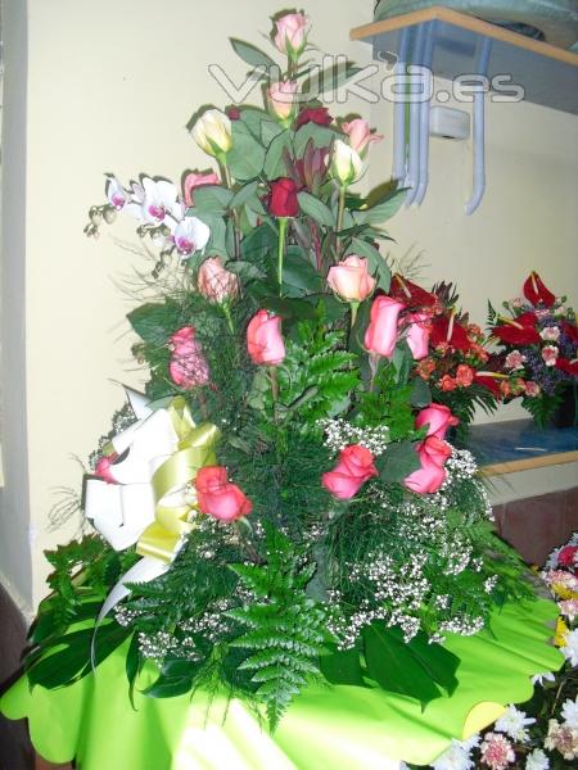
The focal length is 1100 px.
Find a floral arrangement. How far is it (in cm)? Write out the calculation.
Position in the image: (275, 439)
Edge pixels: (275, 23), (275, 721)
Span in pixels = 721 - 23 = 698 px
Actual span: about 74.3 cm
Depth = focal length * actual span / span in pixels = 1100 * 74.3 / 698 = 117.1 cm
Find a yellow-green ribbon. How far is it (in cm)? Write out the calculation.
Position in the image: (176, 480)
Edge pixels: (157, 557), (183, 398)
Span in pixels = sqrt((183 - 157)^2 + (557 - 398)^2) = 161 px
Actual span: about 16.8 cm
Depth = focal length * actual span / span in pixels = 1100 * 16.8 / 161 = 114.8 cm
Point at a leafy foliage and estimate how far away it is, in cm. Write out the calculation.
Position in the image: (279, 626)
Edge pixels: (276, 531), (276, 724)
Span in pixels = 724 - 531 = 193 px
Actual span: about 18.7 cm
Depth = focal length * actual span / span in pixels = 1100 * 18.7 / 193 = 106.6 cm
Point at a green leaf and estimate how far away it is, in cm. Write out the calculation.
Position in the image: (397, 664)
Edge pixels: (365, 628), (429, 701)
Span in pixels = sqrt((429 - 365)^2 + (701 - 628)^2) = 97 px
Actual span: about 9.8 cm
Depth = focal length * actual span / span in pixels = 1100 * 9.8 / 97 = 111.1 cm
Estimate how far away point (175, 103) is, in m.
1.50
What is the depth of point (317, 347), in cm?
115.9
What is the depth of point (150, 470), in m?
1.18
